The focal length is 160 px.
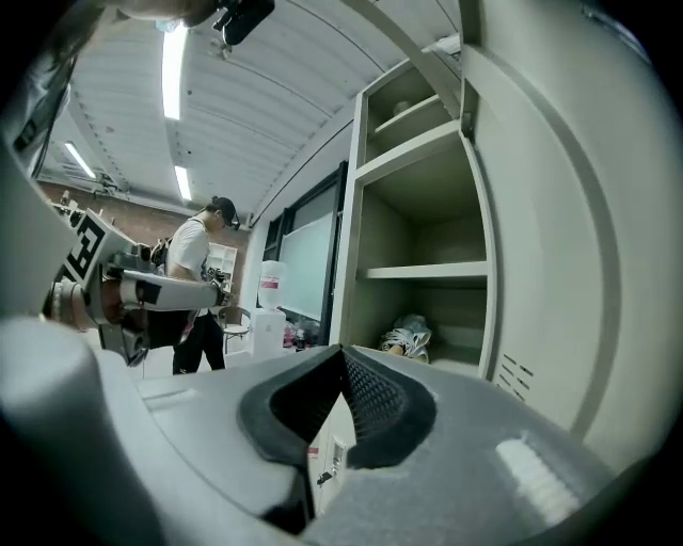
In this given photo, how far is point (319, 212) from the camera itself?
223.7 cm

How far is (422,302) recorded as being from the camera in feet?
1.904

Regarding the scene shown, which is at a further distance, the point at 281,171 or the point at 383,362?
the point at 281,171

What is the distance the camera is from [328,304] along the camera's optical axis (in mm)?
1469

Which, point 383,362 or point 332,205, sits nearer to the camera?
point 383,362

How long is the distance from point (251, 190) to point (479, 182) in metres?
3.719

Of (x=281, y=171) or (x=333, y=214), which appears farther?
(x=281, y=171)

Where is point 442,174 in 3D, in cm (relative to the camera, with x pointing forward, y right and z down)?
(30.6, 23.3, -21.7)

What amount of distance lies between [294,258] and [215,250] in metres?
2.714

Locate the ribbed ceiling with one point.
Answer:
(256, 96)

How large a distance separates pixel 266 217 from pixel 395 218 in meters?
3.778

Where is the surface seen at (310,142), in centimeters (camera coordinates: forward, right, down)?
(176.7, -40.6, -163.7)

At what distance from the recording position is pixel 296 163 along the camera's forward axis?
202.9 centimetres

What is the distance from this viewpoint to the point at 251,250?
140.04 inches

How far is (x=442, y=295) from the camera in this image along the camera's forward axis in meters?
0.525

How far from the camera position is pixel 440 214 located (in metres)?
0.505

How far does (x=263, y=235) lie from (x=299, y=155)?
220.3 centimetres

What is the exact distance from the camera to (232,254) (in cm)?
370.6
